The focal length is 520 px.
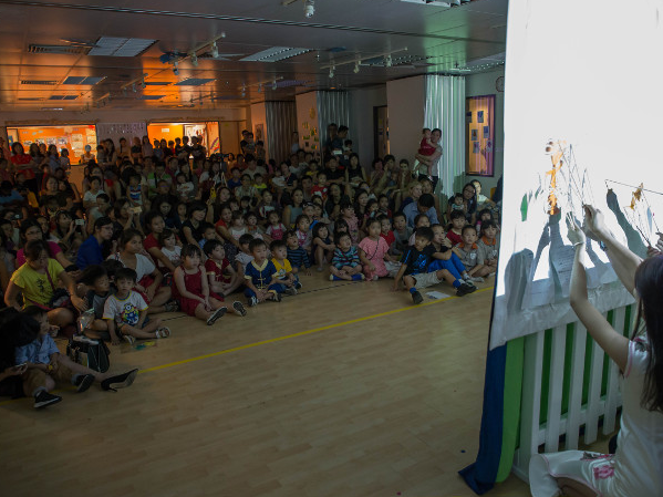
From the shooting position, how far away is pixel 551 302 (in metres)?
2.46

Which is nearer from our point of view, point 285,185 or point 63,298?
point 63,298

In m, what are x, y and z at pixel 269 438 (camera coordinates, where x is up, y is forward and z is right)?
(-1.11, 3.03, -0.36)

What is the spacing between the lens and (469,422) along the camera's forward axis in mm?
3065

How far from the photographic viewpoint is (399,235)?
7509mm

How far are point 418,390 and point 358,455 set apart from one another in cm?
84

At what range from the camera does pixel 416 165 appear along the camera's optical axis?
9406 mm

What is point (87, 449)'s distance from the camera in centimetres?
305

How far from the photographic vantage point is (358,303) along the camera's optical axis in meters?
5.46

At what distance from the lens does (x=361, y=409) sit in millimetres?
3299

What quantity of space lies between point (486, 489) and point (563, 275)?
1106mm

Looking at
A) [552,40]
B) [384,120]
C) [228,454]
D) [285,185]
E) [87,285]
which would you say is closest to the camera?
[552,40]

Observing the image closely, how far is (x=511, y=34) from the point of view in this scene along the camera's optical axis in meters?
2.11

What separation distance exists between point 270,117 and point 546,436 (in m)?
13.2

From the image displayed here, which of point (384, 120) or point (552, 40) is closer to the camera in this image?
point (552, 40)

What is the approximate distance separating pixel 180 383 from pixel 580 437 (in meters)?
2.69

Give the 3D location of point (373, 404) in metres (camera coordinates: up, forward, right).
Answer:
(-1.01, 3.34, 0.27)

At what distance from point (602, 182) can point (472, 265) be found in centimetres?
373

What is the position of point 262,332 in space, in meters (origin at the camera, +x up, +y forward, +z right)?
(-0.77, 4.78, -0.63)

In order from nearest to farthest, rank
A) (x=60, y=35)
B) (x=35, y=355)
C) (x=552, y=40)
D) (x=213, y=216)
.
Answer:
(x=552, y=40)
(x=35, y=355)
(x=60, y=35)
(x=213, y=216)

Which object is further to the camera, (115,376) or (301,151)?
(301,151)

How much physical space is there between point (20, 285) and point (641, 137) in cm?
496

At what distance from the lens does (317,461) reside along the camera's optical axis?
278 centimetres
